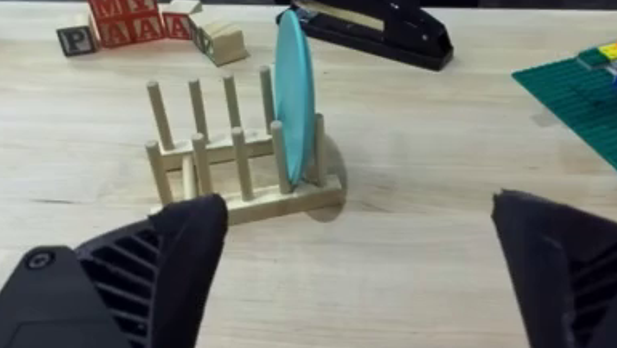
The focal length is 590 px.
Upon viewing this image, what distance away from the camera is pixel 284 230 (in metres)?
0.392

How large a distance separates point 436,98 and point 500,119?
58 millimetres

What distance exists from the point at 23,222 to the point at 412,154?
277mm

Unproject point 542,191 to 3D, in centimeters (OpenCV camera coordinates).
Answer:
(16.5, 1.3, 40.2)

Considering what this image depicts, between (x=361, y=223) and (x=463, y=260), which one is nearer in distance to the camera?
(x=463, y=260)

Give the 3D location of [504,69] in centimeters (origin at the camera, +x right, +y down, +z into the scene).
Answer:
(18.0, -9.6, 52.4)

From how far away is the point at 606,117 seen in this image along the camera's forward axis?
0.456 metres

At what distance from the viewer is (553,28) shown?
1.891 ft

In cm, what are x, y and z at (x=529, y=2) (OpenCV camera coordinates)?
(90.7, -70.5, 233.0)

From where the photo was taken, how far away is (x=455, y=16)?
604mm

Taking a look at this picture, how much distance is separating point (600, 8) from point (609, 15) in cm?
194.2

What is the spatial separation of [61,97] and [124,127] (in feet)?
0.268

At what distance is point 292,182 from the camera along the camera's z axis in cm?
38.7

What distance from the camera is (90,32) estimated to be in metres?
0.576

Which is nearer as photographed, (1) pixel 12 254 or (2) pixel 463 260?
(2) pixel 463 260

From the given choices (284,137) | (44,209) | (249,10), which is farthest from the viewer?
(249,10)

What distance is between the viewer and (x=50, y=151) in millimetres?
473

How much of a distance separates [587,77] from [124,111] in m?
0.403

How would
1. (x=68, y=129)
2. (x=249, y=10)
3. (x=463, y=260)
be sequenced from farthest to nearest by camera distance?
(x=249, y=10) > (x=68, y=129) > (x=463, y=260)

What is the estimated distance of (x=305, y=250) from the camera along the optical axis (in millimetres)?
377

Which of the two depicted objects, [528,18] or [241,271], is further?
[528,18]

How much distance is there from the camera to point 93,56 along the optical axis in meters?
0.582

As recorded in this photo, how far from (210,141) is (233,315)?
0.486ft
